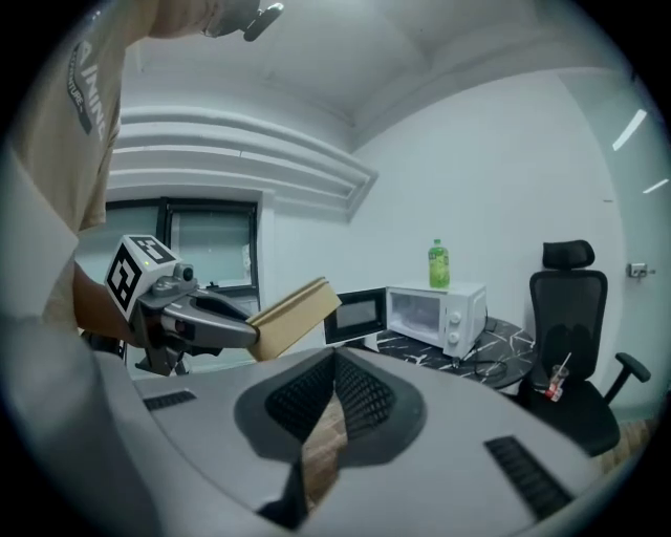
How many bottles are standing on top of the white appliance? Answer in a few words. Just one bottle.
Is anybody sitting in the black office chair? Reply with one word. No
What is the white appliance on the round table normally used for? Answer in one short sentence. It is a microwave, used for heating food and drinks.
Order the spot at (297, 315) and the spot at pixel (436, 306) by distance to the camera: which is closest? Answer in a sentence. The spot at (297, 315) is the nearer one.
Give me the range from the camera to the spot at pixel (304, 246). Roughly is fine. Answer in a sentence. The depth is 1.5 m.
